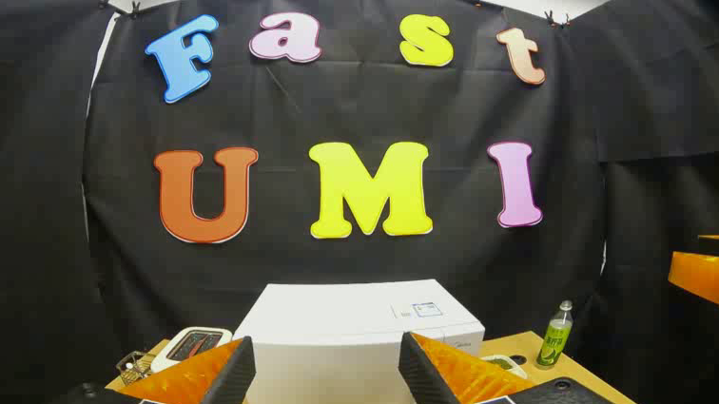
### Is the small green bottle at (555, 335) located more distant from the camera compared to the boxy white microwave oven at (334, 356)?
Yep

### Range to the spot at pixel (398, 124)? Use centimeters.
84.0 cm

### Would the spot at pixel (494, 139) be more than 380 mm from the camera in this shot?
Yep

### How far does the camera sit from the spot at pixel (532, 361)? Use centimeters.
56.7 cm

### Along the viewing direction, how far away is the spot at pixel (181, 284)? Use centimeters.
69.9 cm

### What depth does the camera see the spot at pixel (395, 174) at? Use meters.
0.829 m

